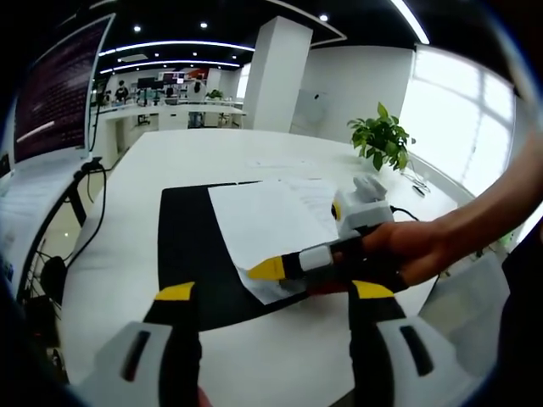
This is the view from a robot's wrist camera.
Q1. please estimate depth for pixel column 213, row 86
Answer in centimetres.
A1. It's about 606.4 cm away.

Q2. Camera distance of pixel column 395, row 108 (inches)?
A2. 73.2 in or so.

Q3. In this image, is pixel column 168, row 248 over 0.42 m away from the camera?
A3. nope

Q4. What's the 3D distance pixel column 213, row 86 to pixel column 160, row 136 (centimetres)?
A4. They're about 729.3 cm apart.

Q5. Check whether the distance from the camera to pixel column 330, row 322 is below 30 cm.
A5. yep

